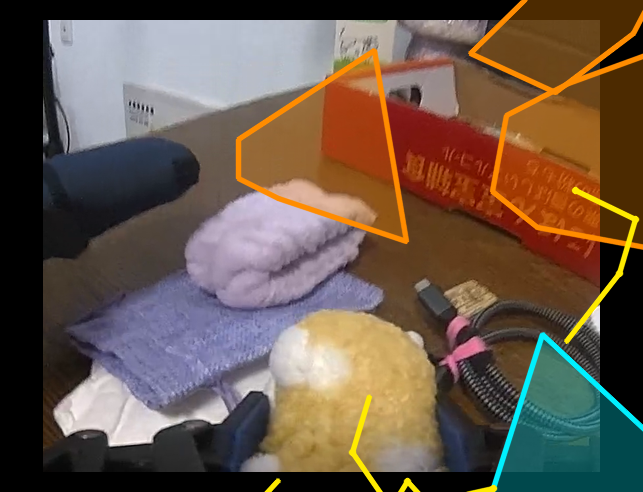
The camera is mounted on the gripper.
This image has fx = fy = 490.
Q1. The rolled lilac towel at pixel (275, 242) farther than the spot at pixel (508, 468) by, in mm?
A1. 153

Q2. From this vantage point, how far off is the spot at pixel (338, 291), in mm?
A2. 252

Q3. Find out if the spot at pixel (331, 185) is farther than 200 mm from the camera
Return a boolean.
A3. true

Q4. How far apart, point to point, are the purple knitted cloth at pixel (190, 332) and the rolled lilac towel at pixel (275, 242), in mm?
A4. 57

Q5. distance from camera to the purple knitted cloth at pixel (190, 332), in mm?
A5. 201

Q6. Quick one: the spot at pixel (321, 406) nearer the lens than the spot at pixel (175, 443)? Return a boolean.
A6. false

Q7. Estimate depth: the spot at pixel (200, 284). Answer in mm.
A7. 237

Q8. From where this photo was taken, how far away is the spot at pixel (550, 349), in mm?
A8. 239

